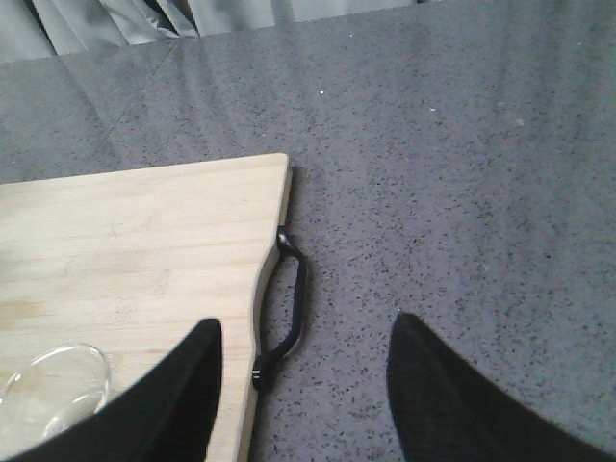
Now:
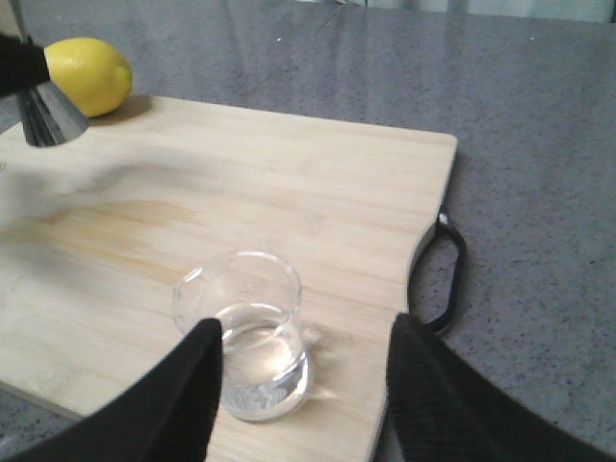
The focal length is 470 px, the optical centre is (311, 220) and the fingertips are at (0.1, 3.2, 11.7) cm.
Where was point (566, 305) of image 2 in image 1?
[396, 289]
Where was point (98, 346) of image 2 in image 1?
out of view
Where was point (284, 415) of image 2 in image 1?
out of view
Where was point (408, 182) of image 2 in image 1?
[247, 211]
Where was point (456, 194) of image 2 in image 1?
[297, 208]
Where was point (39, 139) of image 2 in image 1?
out of view
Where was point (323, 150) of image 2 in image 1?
[165, 200]
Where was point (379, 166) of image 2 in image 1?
[219, 202]
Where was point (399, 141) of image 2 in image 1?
[236, 172]
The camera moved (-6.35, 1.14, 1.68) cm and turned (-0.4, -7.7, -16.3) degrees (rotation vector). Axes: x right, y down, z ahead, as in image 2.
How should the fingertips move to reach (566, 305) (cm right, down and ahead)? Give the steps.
Same point in image 1: (396, 289)
Lens distortion: small
Corrected for the turn = (396, 289) rotated by (0.4, 7.7, 16.3) degrees = (439, 319)
Parallax in x = 439 − 566 = -127 px
Pixels from centre = 439 − 311 = 128 px
Depth = (focal length × move right − pixels from centre × move ahead) / parallax = (470 × (-6.35) − 128 × 1.68) / (-127) = (-2984.5 − 215.04) / (-127) = -3199.54 / (-127) = 25.2 cm
Right of the camera ≈ 13.5 cm
Down from the camera ≈ 4.5 cm
Offset = (right, down, depth) − fingertips = (13.5, 4.5, 25.2) − (0.1, 3.2, 11.7) = (13.4, 1.3, 13.5) cm
Between the fingers? no
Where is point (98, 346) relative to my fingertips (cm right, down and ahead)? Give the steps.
Same point in image 1: out of view, so can't triangulate
Depth by eye ≈ 24.1 cm
Right of the camera ≈ -10.8 cm
Down from the camera ≈ 6.3 cm
Offset = (right, down, depth) − fingertips = (-10.8, 6.3, 24.1) − (0.1, 3.2, 11.7) = (-10.9, 3.1, 12.4) cm
Between the fingers? no
